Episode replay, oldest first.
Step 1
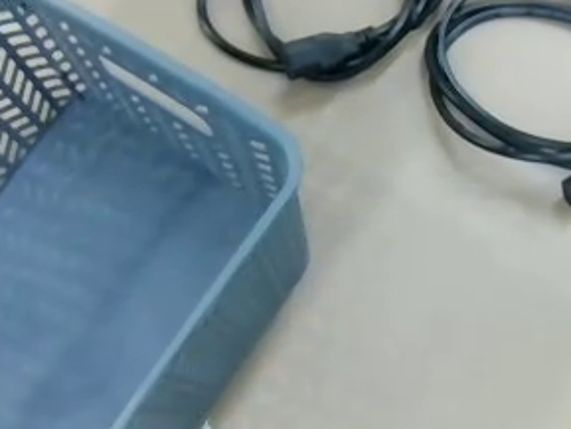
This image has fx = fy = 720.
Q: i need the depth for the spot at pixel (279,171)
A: 33.5 cm.
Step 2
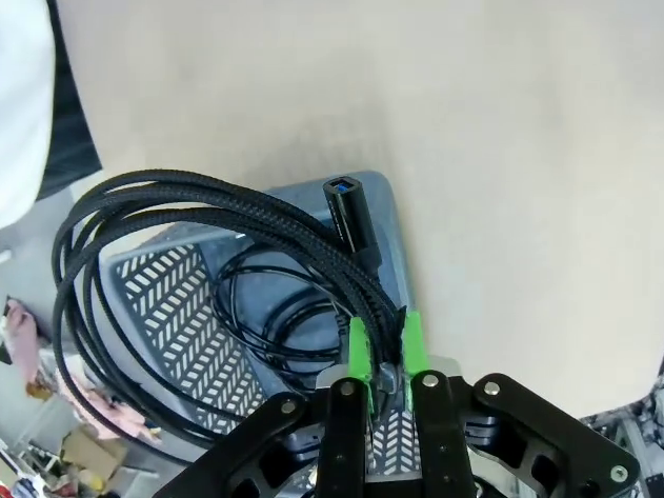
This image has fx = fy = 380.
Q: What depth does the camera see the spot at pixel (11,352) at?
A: 176.6 cm.
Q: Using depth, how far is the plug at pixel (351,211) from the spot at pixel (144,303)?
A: 24.0 cm.
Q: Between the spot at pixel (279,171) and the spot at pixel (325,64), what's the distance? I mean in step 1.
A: 11.7 cm.
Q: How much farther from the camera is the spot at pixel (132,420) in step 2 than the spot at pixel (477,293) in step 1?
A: 159.5 cm.
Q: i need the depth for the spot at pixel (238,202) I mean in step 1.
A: 43.2 cm.
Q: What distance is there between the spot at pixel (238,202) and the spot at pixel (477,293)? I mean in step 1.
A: 15.1 cm.
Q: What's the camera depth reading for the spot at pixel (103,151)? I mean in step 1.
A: 45.9 cm.
